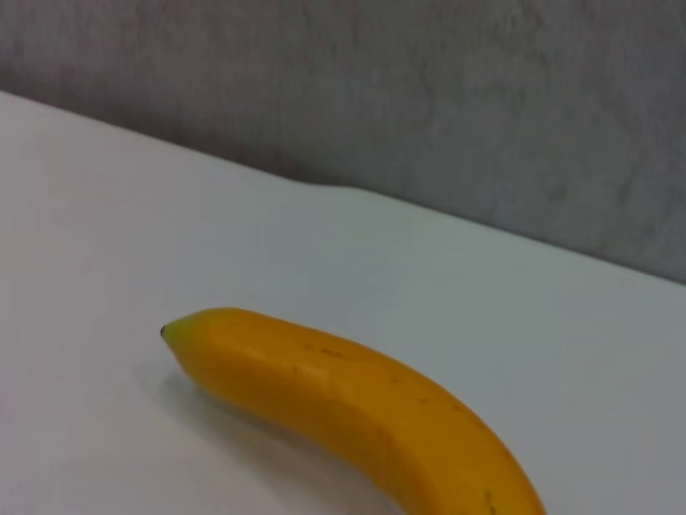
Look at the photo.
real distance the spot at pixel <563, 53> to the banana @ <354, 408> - 32 cm.
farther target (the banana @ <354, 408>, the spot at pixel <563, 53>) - The spot at pixel <563, 53>.
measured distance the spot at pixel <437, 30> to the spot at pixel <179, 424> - 33 cm.
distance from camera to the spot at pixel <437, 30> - 47 cm.
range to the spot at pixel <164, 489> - 26 cm.
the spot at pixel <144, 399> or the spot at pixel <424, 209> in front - The spot at pixel <144, 399>.
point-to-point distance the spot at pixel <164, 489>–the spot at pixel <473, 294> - 25 cm.
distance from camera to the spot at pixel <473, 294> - 44 cm.
